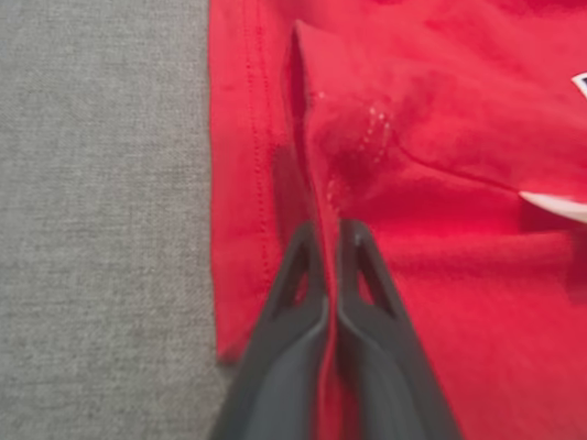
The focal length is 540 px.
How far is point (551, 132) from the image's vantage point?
0.452 ft

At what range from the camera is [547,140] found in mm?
137

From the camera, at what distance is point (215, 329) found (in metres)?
0.117

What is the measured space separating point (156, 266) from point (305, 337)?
0.193 ft

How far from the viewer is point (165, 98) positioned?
0.523 ft

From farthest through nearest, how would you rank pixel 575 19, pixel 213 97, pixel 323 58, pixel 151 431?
pixel 575 19 → pixel 213 97 → pixel 323 58 → pixel 151 431

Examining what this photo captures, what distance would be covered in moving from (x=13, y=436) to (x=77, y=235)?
4.4cm

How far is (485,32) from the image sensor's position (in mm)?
185

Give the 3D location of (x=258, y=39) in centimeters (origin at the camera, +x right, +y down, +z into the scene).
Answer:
(-1.1, -5.9, 17.5)

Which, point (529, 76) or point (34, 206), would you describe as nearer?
point (34, 206)

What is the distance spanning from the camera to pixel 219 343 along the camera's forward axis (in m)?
0.113

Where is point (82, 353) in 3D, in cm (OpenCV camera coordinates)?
(-4.2, 2.7, 11.3)

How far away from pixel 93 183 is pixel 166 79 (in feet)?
0.143

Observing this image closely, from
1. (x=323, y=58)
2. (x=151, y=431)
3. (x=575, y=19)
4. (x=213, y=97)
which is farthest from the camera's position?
(x=575, y=19)

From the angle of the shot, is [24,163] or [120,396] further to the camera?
[24,163]

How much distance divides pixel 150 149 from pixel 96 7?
75 millimetres

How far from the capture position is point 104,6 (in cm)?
18.9

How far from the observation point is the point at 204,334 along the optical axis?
0.116 m

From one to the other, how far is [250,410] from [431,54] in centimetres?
14.7

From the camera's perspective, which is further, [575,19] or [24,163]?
[575,19]

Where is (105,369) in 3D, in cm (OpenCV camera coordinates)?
(-3.7, 3.0, 11.1)

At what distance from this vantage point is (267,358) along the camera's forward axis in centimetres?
7.3

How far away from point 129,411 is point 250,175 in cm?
6.1
